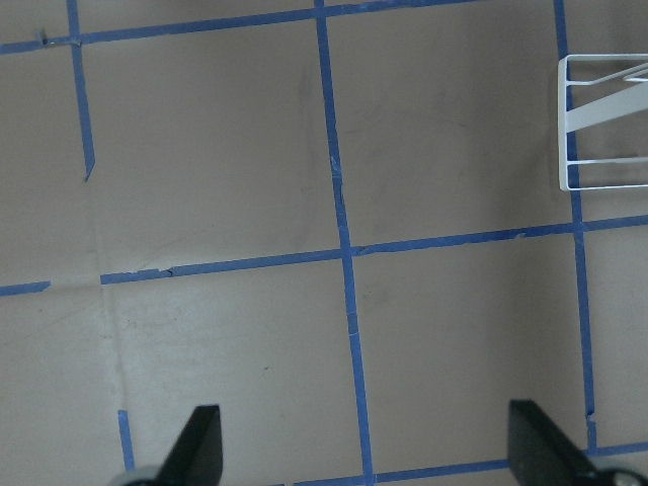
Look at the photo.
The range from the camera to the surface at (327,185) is 18.6 inches.
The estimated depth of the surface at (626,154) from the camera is 18.6 inches.
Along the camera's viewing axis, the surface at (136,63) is 18.3 inches out.
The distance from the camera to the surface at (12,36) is 18.1 inches.
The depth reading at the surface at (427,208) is 18.7 inches.
